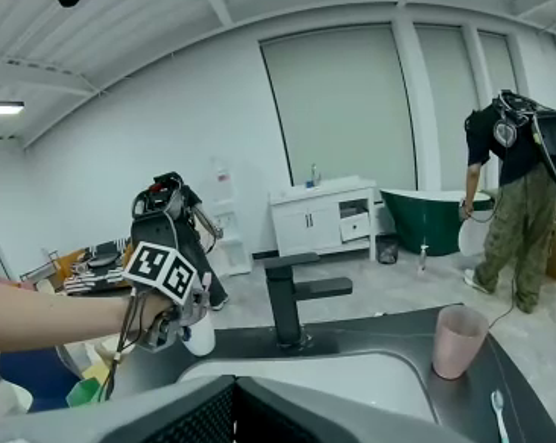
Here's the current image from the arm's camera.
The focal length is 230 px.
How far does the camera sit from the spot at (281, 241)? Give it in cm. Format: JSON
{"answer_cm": 231}
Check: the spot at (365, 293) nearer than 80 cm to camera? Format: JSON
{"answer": false}
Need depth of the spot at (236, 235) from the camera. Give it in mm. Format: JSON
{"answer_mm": 2417}
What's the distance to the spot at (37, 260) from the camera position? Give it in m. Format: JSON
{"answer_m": 2.44}
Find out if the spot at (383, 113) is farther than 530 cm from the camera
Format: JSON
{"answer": false}
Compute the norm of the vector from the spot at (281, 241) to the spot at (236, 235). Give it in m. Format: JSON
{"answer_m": 0.50}
